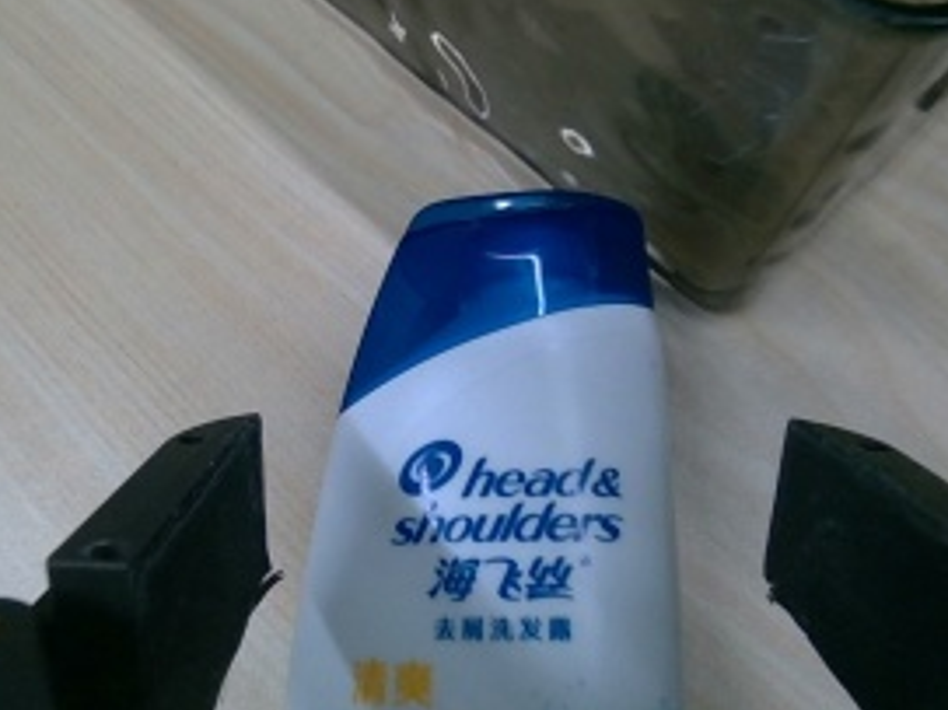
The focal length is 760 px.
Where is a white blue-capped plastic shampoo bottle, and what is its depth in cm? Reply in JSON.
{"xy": [487, 669], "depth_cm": 10.2}
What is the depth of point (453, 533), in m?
0.108
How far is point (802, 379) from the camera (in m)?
0.148
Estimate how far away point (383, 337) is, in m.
0.124
